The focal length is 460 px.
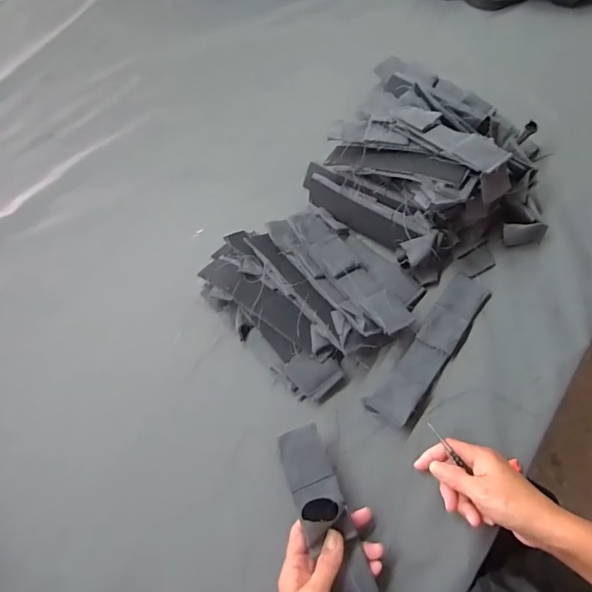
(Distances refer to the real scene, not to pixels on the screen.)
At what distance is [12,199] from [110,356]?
32.3 centimetres

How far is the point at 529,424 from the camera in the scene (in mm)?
480

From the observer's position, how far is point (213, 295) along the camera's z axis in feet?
1.88

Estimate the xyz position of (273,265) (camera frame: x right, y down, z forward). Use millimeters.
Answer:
(-24, -38, 559)

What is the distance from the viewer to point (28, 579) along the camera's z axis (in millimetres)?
535

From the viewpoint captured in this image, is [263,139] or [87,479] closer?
[87,479]

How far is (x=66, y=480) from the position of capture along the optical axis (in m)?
0.58

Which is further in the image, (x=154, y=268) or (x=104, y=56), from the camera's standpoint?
(x=104, y=56)

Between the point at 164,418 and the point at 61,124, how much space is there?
1.755 ft

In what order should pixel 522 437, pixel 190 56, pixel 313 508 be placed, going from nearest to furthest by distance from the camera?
pixel 313 508, pixel 522 437, pixel 190 56

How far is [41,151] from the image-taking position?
779 mm

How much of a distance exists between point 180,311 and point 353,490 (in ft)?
0.99

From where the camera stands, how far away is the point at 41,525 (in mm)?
561

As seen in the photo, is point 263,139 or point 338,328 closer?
point 338,328

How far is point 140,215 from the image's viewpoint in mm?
680

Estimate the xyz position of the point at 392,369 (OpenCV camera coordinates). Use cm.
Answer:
(11.3, 8.3, 52.4)

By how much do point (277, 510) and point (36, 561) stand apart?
0.27 metres

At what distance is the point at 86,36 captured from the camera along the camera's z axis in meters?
0.91

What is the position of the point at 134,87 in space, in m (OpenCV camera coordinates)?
(-0.277, -0.365, 0.826)

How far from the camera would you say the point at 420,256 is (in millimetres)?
534

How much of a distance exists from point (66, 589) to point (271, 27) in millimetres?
895

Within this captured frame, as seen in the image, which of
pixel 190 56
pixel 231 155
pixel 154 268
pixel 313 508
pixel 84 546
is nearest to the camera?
pixel 313 508

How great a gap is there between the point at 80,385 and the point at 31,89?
573 mm
